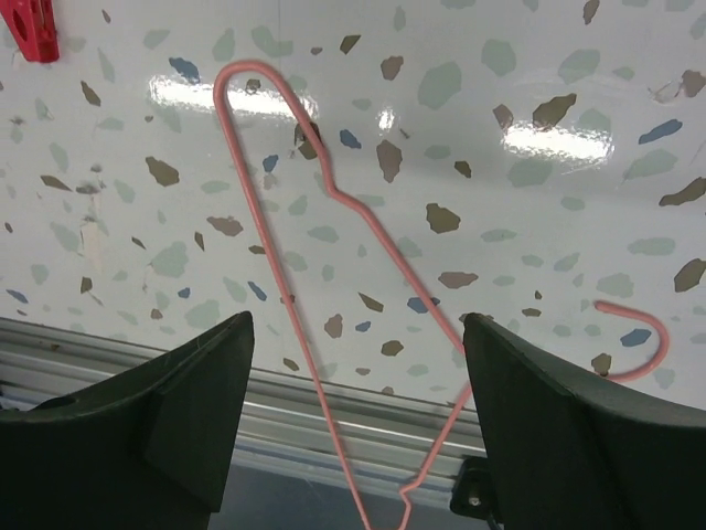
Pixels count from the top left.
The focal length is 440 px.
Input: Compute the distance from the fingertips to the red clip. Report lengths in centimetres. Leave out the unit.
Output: 19.6
